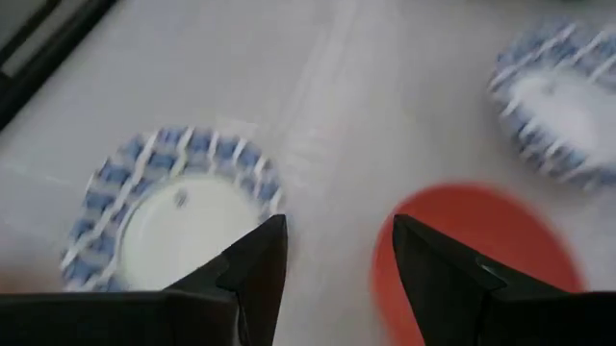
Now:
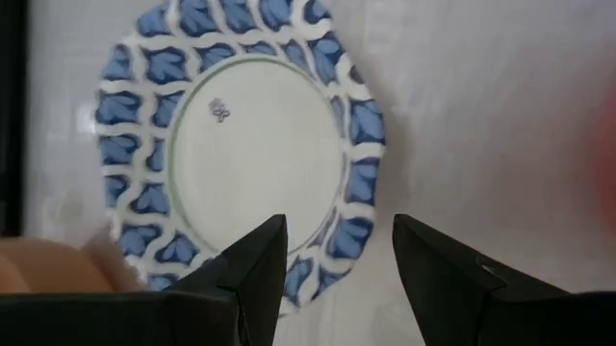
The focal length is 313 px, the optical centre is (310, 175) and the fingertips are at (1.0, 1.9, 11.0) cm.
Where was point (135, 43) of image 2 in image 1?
[150, 144]
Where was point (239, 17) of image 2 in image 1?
[224, 154]
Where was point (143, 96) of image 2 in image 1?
[135, 173]
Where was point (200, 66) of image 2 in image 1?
[181, 172]
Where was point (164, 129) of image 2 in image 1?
[135, 198]
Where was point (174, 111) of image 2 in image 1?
[148, 188]
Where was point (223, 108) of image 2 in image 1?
[184, 199]
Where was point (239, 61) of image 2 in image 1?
[207, 178]
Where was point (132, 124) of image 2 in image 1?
[118, 185]
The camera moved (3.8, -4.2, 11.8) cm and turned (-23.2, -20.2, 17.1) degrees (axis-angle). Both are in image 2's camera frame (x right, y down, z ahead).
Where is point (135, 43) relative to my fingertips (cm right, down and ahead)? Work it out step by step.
Same point in image 1: (150, 144)
Lens distortion: small
Without the rotation = (150, 144) rotated by (23.2, 20.2, -17.1) degrees = (243, 50)
Parallax in x = 243 - 135 = 108 px
Pixels from centre = 243 - 310 = -67 px
Depth = (focal length * move right - pixels from centre * move ahead) / parallax = (313 * 3.8 - (-67) * 11.8) / 108 = (1189.4 - (-790.6)) / 108 = 1980 / 108 = 18.3 cm
Right of the camera ≈ -10.4 cm
Down from the camera ≈ -7.8 cm
From the fingertips = (right, down, depth) - fingertips = (-10.4, -7.8, 18.3) - (1.0, 1.9, 11.0) = (-11.4, -9.7, 7.3) cm
Between the fingers? no
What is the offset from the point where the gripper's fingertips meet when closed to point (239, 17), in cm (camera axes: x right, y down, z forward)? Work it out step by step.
Same point in image 1: (224, 154)
Lens distortion: small
Without the rotation = (224, 154) rotated by (23.2, 20.2, -17.1) degrees = (311, 32)
Parallax in x = 311 - 239 = 72 px
Pixels from centre = 311 - 310 = 1 px
Depth = (focal length * move right - pixels from centre * move ahead) / parallax = (313 * 3.8 - 1 * 11.8) / 72 = (1189.4 - 11.8) / 72 = 1177.6 / 72 = 16.4 cm
Right of the camera = (x - centre x) * depth / focal length = (239 - 310) * 16.4 / 313 = -3.7 cm
Down from the camera = (y - centre y) * depth / focal length = (17 - 175) * 16.4 / 313 = -8.3 cm
From the fingertips = (right, down, depth) - fingertips = (-3.7, -8.3, 16.4) - (1.0, 1.9, 11.0) = (-4.7, -10.2, 5.4) cm
Between the fingers? no
